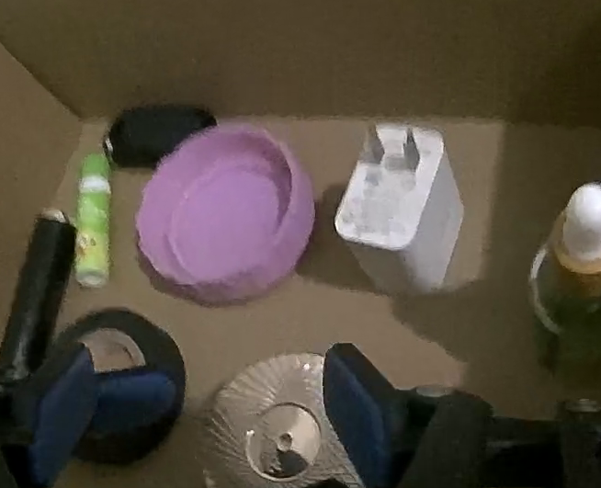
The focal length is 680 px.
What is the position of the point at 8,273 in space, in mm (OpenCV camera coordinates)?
(-148, 16, 329)

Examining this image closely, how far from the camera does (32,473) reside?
0.309 feet

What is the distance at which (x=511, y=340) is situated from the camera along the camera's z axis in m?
0.244

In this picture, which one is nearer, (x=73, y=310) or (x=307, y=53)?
(x=307, y=53)

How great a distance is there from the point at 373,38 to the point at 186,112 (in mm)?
111

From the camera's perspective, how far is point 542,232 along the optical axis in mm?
257

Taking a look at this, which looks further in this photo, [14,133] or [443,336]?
[14,133]

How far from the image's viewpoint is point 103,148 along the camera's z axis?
1.127 feet

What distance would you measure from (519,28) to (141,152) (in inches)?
7.44

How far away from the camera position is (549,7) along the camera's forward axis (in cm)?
21.5

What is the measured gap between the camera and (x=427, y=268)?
0.245 meters

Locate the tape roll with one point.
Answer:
(123,371)

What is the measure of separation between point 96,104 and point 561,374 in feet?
0.863

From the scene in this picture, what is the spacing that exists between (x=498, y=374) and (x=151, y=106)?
8.37 inches

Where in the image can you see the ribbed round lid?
(282, 441)

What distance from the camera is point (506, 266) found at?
10.12 inches

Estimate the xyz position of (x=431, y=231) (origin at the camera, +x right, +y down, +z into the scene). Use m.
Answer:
(0.045, -0.004, 0.235)

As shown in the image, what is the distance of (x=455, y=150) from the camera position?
0.286 m

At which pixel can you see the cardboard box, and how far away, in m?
(334, 23), 0.253 m
